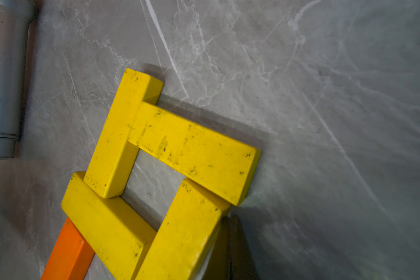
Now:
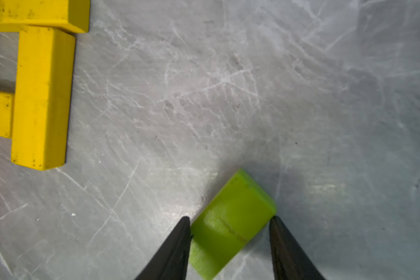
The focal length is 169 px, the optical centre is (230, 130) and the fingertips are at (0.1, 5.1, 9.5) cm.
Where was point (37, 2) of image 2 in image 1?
[205, 163]
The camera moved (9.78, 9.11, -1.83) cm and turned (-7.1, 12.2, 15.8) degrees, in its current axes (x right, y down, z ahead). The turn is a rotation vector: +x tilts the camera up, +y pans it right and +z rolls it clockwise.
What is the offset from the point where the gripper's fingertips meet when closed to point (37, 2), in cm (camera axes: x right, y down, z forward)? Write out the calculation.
Match in image 1: (205, 163)
Lens distortion: small
With the camera's turn undone = (205, 163) rotated by (7.1, -12.2, -15.8) degrees = (175, 154)
Disparity in y = 154 - 2 = 152 px
Pixels from centre = 154 - 130 = 24 px
Depth = (focal length * move down - pixels from centre * move ahead) / disparity = (169 * 9.11 - 24 * (-1.83)) / 152 = (1539.59 - (-43.92)) / 152 = 1583.51 / 152 = 10.4 cm
Right of the camera: about -12.0 cm
Down from the camera: about -7.4 cm
Offset = (right, down, depth) - fingertips = (-12.0, -7.4, 10.4) - (0.1, 5.1, 9.5) = (-12.1, -12.5, 0.9) cm
Between the fingers? no
